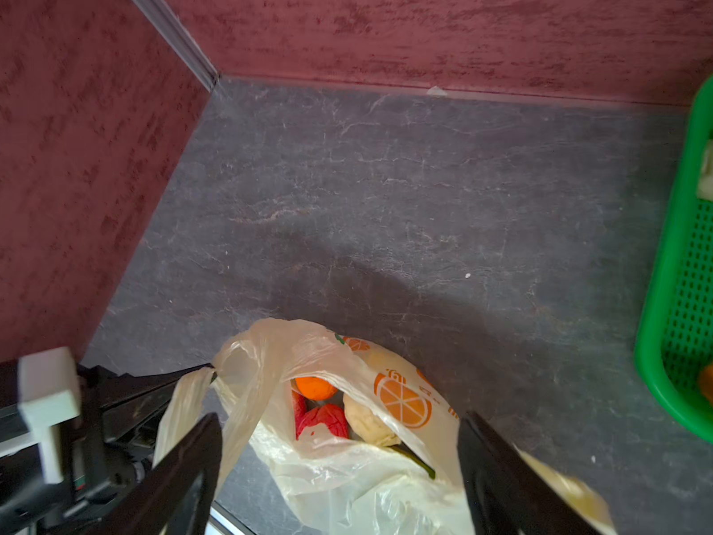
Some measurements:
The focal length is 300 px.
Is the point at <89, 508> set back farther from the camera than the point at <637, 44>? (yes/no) No.
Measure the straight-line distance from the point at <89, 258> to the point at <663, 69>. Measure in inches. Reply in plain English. Straight line: 39.8 inches.
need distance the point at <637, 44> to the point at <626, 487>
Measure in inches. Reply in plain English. About 19.2 inches.
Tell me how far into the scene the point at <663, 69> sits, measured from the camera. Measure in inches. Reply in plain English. Maybe 16.2 inches.
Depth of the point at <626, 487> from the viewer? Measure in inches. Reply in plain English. Approximately 13.8 inches.
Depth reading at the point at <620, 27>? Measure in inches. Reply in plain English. Its depth is about 15.0 inches.
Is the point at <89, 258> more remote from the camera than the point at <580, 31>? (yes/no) Yes.
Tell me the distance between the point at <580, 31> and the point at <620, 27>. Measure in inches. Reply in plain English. Estimated: 1.5 inches.
